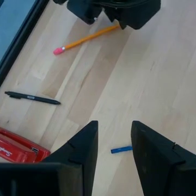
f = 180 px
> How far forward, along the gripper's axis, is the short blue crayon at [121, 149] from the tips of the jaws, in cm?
19.4 cm
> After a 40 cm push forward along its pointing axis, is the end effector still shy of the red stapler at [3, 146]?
no
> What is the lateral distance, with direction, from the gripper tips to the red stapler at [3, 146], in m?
0.195 m left
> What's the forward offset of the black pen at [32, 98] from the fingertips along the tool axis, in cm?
28.5 cm
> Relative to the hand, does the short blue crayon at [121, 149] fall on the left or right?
right
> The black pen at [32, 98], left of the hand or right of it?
left
